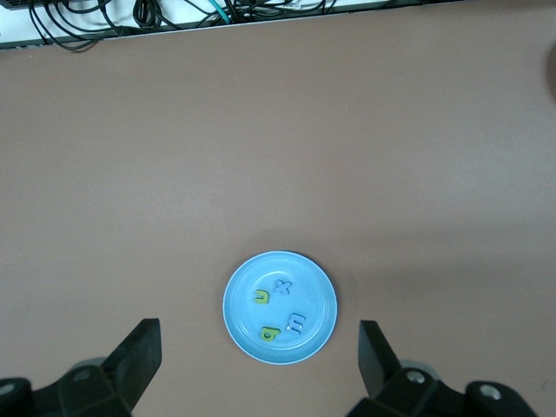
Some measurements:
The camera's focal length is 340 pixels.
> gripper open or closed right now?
Open
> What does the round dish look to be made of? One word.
Plastic
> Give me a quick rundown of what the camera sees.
A blue plate holding four small letter-shaped pieces, two greenish and two blue, sits on a plain beige-brown surface. Black gripper fingers show at the lower left and right. A bundle of mostly black cables runs along the top edge.
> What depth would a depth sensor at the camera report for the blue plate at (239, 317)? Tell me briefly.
60.5 centimeters or so.
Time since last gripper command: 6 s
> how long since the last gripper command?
6 s
